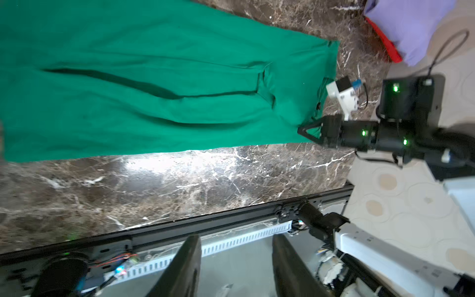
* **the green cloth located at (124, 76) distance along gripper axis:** 0.21 meters.
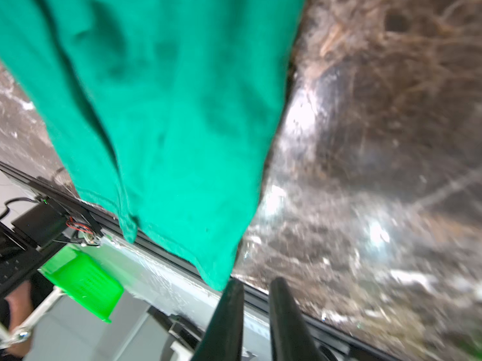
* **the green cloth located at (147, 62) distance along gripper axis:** 0.04 meters.
